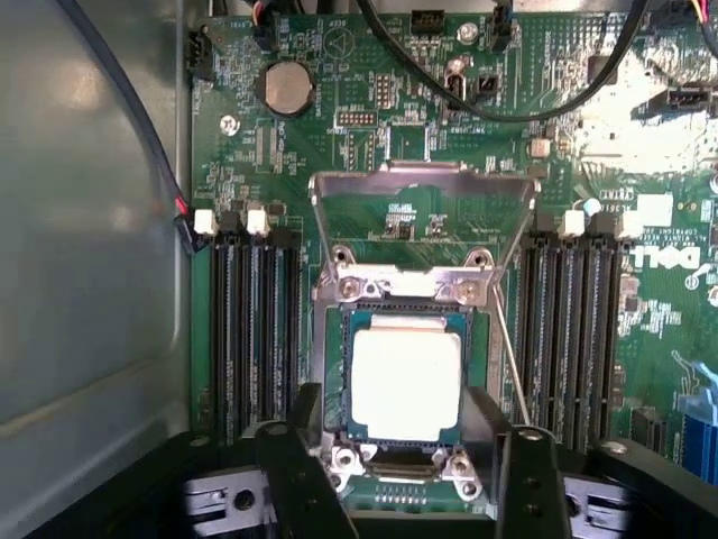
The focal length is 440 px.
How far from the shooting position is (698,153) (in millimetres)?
170

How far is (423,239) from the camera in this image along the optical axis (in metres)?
0.18

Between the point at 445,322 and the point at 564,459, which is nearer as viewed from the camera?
the point at 564,459

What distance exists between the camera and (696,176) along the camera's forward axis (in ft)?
0.56

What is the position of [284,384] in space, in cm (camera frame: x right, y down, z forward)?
(-3.1, 4.7, 18.7)

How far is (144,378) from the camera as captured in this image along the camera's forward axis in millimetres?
161

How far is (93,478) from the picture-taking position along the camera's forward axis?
0.441ft

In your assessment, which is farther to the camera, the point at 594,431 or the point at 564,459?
the point at 594,431

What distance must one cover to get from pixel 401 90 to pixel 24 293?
14.5 cm

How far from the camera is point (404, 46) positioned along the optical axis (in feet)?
0.58

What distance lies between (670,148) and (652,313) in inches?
2.57

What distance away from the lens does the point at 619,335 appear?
0.18m

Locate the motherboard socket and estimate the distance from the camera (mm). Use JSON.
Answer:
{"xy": [338, 294], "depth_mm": 178}

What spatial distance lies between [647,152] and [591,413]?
0.11m

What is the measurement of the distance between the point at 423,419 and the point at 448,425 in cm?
1.0

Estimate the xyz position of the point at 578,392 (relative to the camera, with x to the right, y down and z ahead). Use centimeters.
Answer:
(8.9, 4.7, 17.7)

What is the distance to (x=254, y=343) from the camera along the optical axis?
0.19 meters

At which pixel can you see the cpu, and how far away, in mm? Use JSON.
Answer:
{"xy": [405, 376], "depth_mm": 175}

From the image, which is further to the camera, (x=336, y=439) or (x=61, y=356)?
(x=336, y=439)
